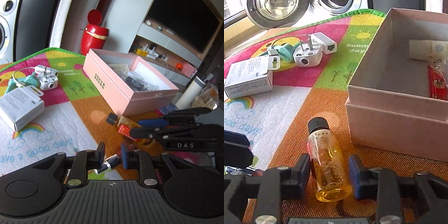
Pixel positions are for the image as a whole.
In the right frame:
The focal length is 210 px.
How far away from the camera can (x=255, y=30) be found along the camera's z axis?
6.676ft

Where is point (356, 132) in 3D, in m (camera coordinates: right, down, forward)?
(0.019, 0.018, 0.188)

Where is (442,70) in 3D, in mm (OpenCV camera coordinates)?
(135, -52, 242)

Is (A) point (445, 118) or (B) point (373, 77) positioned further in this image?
(B) point (373, 77)

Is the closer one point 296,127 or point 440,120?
point 440,120

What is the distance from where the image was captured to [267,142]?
0.722ft

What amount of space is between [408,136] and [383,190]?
97 mm

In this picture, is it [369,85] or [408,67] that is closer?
[369,85]

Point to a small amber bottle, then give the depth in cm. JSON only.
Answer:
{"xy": [328, 167], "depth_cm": 12.8}

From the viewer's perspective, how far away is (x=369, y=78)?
0.697 ft

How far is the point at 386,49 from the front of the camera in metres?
0.268

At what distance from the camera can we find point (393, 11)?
0.274 meters

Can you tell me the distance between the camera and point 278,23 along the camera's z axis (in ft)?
4.958

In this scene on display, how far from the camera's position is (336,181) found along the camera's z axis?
121mm

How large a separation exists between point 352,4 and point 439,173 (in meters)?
1.382

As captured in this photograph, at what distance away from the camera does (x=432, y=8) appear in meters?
0.984

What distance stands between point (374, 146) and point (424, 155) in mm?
48

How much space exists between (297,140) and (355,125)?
2.75 inches

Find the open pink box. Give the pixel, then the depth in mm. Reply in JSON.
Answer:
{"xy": [447, 122], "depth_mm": 139}
